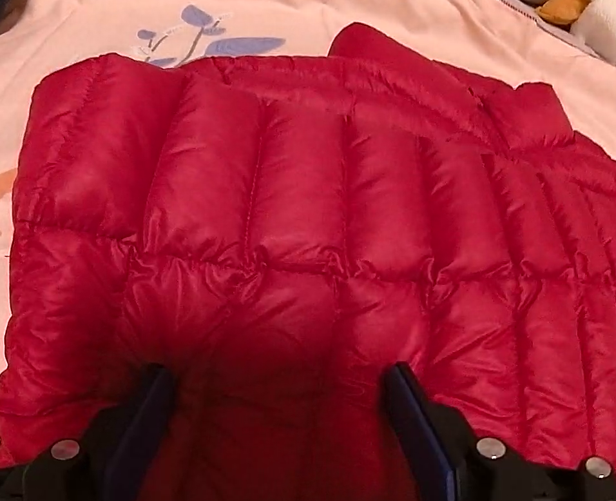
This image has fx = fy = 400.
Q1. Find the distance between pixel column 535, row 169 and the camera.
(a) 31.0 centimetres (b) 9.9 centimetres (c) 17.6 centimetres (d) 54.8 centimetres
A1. (c) 17.6 centimetres

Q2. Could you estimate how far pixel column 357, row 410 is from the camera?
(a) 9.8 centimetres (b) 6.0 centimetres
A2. (a) 9.8 centimetres

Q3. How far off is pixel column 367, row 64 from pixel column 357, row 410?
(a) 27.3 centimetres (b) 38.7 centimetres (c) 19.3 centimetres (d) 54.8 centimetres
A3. (c) 19.3 centimetres

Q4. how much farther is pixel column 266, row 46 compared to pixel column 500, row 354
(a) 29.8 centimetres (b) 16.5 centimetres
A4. (b) 16.5 centimetres

